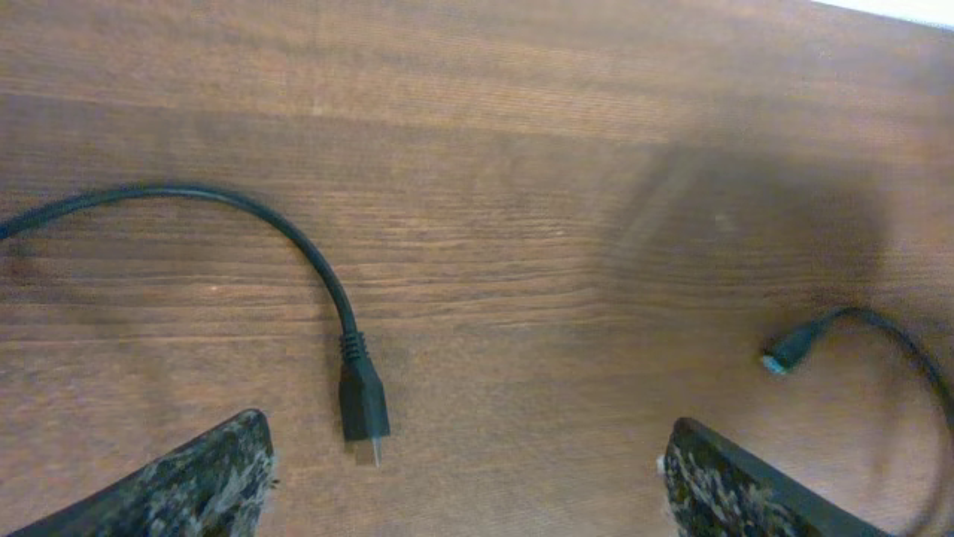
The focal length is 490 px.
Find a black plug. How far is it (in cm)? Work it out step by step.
Position in the image: (365, 425)
Opposite edges: (355, 331), (367, 439)
Apparent size = sqrt((367 - 355)**2 + (439 - 331)**2) = 109 px
Real size ~ 4.4 cm
Depth = focal length * real size / apparent size = 490 * 4.4 / 109 = 19.8 cm
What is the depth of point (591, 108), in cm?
28.6
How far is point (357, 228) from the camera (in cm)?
22.4
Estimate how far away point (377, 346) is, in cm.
21.2
